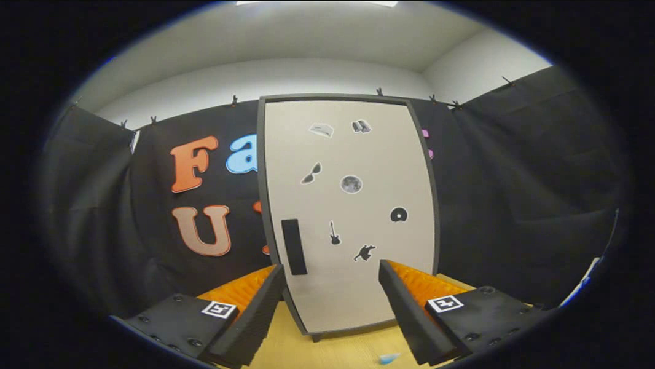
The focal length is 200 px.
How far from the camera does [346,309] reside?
437mm

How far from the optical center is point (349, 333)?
525mm

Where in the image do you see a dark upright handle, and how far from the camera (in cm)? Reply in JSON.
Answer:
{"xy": [293, 246], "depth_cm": 40.6}

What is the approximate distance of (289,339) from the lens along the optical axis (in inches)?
19.21

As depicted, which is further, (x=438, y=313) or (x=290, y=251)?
(x=290, y=251)

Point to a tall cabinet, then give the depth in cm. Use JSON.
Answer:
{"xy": [355, 214], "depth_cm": 44.3}

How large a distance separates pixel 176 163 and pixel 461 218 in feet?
5.623

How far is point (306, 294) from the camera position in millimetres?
422

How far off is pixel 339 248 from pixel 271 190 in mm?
211

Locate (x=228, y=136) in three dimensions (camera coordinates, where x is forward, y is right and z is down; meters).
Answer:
(0.973, -0.532, -0.303)

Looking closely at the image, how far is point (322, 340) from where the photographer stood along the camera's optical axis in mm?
494

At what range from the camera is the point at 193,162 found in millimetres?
907

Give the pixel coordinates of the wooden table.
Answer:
(324, 352)

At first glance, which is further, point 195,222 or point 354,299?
point 195,222

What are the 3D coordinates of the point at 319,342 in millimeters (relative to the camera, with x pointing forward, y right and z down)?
(484, -29, 618)

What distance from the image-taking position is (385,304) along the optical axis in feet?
1.480

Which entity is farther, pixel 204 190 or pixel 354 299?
pixel 204 190

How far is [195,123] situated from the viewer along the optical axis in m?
0.963

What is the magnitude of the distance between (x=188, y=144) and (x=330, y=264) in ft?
3.432

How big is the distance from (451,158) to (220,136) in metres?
1.372
